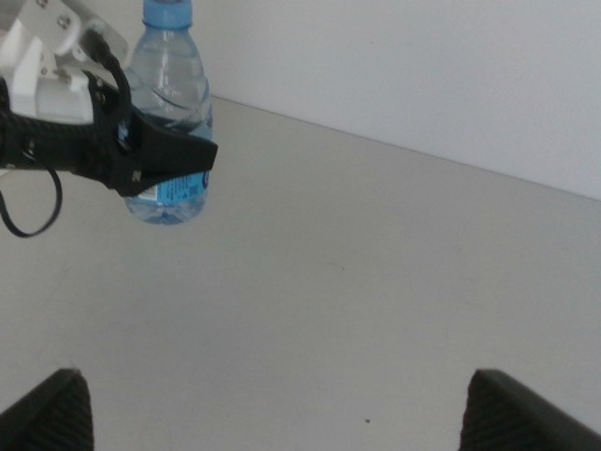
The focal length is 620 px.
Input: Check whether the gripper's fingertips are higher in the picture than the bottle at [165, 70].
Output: No.
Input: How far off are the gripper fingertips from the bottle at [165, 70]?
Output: 32.9 centimeters.
